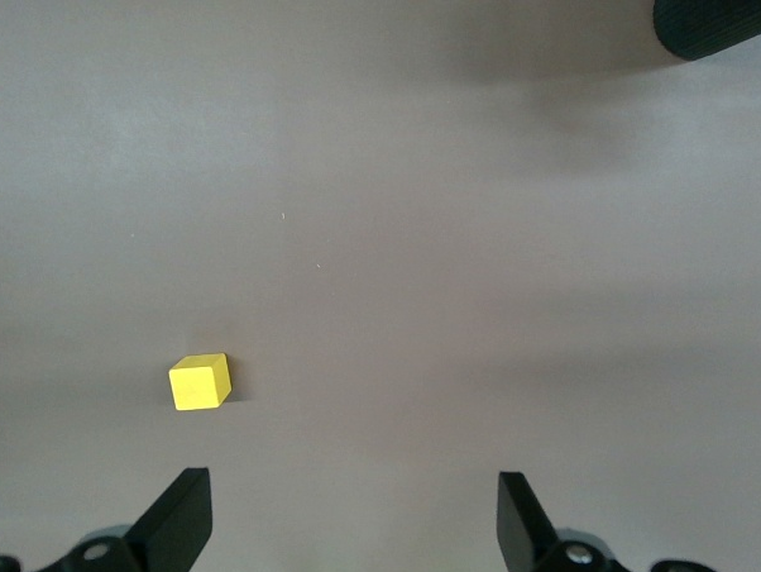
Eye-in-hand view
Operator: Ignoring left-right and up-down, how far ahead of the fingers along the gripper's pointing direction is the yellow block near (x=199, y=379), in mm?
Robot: 371
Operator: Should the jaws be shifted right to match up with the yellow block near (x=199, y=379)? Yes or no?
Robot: no
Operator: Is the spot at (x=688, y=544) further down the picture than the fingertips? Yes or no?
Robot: yes
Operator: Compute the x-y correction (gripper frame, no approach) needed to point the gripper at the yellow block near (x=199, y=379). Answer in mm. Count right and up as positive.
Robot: [-198, -64]
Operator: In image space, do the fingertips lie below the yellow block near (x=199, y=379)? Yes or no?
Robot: yes
